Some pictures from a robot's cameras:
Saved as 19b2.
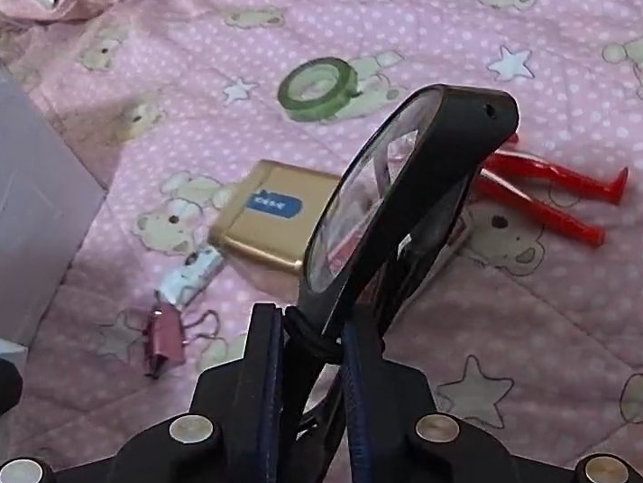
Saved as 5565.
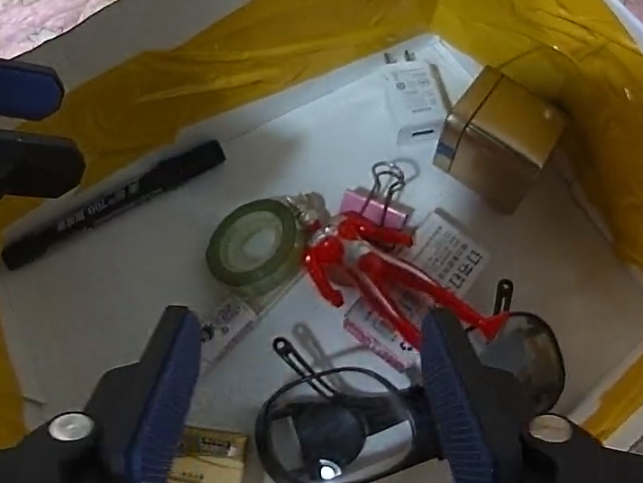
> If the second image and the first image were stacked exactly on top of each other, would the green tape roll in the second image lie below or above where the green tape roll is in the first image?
below
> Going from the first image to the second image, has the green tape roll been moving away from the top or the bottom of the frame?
the top
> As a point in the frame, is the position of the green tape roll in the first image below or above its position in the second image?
above
